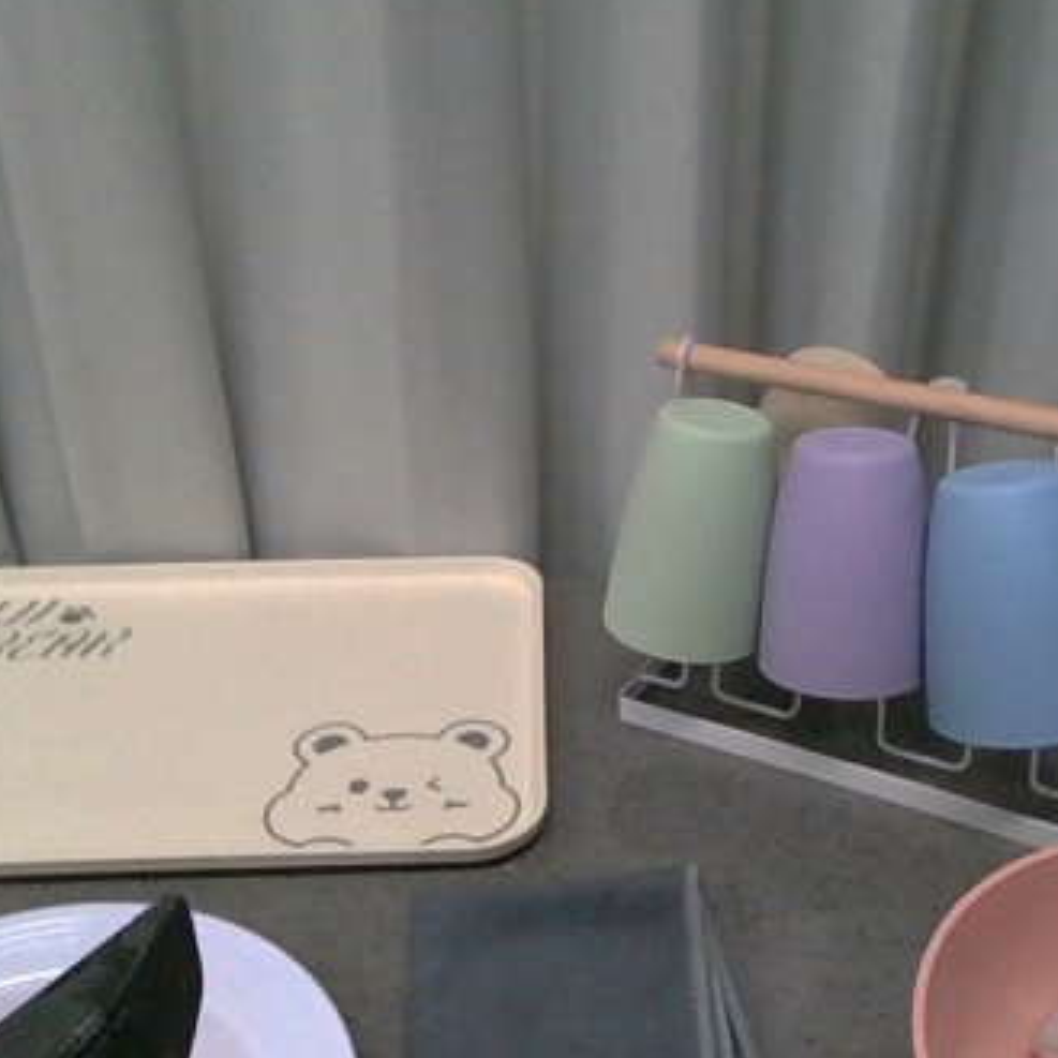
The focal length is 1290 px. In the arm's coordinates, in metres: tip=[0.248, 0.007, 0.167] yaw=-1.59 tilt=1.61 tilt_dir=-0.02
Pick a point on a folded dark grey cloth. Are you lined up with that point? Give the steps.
Folded dark grey cloth: pixel (574, 1053)
Where the gripper would land if lowered straight down: below the image
Gap right in the image ~ -0.021 m
Gap up in the image ~ 0.261 m
Image right, in the arm's axes = (cos(yaw), sin(yaw)) = (cos(-1.59), sin(-1.59)) = (-0.019, -1.000)
Image up, in the arm's axes = (-sin(yaw), cos(yaw)) = (1.000, -0.019)
Move = gap right * image right + gap up * image up = -0.021 * (-0.019, -1.000) + 0.261 * (1.000, -0.019) = (0.261, 0.016) m
New position = tip + move = (0.248, 0.007) + (0.261, 0.016) = (0.509, 0.023) m
Distance to move = sqrt(0.261**2 + 0.016**2) = 0.261 m
Lined up (within 0.02 m)? 0.261 >= 0.02, so no
